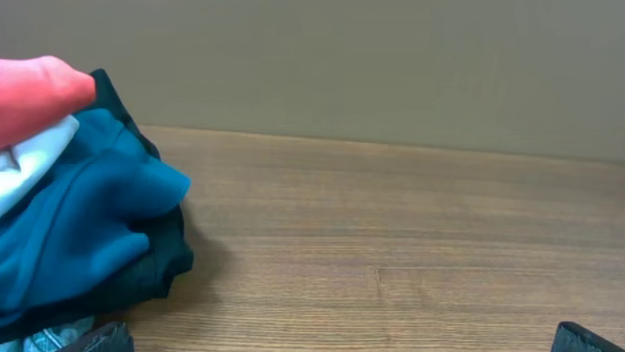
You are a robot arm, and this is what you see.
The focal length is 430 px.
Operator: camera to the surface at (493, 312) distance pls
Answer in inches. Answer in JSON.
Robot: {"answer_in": 13.3}
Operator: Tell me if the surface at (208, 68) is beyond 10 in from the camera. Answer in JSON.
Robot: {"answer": true}
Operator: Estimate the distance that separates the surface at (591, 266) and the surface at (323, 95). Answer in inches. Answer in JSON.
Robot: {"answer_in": 15.0}
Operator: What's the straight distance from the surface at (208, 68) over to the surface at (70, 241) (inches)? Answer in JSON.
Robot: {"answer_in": 14.9}
